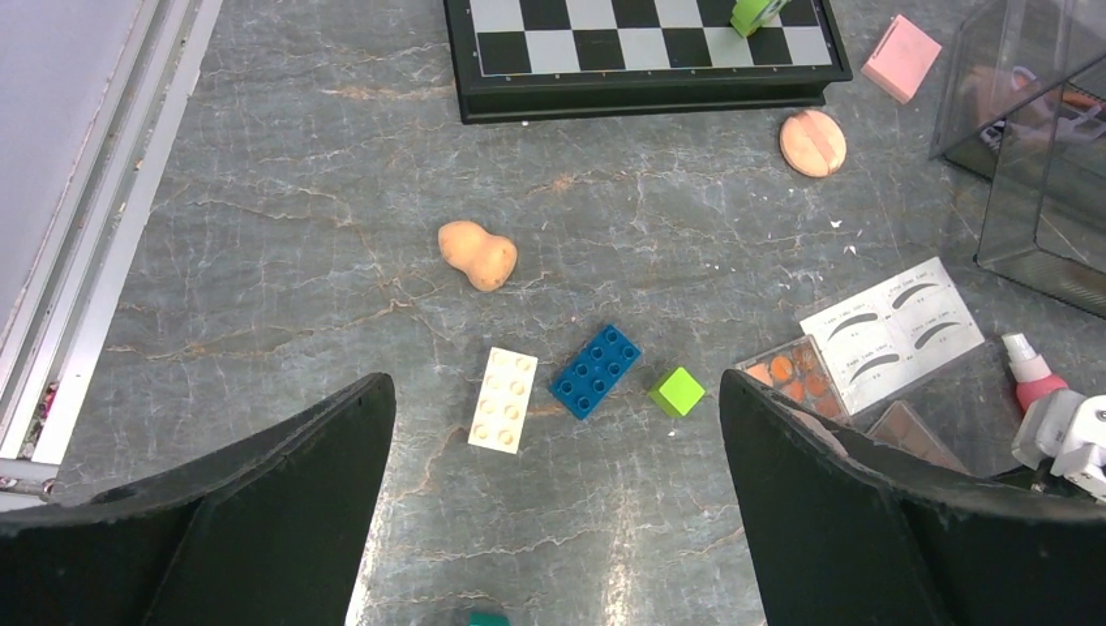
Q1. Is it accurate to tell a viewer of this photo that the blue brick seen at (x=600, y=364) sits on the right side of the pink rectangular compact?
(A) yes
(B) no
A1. B

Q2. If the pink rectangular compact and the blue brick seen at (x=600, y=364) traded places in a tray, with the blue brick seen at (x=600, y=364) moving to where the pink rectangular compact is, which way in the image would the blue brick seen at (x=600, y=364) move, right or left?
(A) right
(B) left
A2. A

